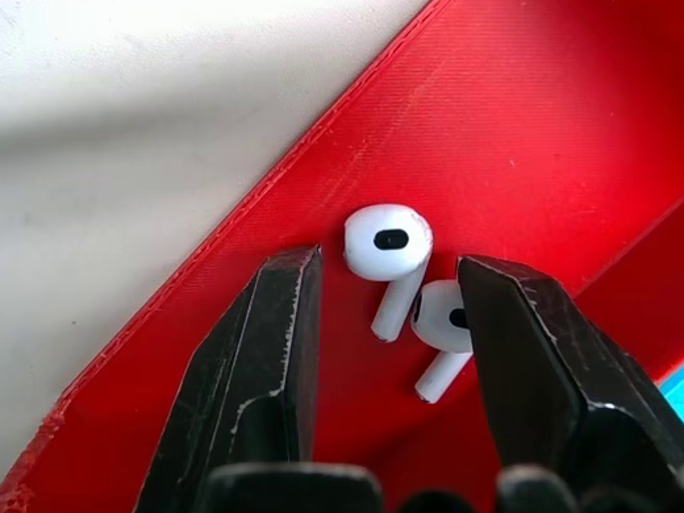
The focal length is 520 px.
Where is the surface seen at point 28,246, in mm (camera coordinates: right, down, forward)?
(-61, -2, 102)

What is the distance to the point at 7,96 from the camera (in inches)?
3.63

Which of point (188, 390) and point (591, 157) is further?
point (591, 157)

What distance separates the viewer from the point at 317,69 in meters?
0.09

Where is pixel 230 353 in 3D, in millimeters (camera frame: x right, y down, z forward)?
(-15, 13, 70)

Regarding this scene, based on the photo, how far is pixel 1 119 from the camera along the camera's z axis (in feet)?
0.31

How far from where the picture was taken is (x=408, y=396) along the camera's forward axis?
11.9cm

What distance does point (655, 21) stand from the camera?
0.292 feet

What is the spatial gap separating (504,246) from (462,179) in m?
0.02

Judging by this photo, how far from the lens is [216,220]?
102 millimetres

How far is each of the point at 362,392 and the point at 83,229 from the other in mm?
67

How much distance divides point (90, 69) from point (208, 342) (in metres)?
0.06

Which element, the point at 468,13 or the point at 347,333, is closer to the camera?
the point at 468,13

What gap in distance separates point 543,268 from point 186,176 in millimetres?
76

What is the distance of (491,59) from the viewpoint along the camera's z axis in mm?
93

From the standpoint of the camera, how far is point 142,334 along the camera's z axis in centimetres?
10.6

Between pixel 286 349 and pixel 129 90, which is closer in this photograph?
pixel 286 349
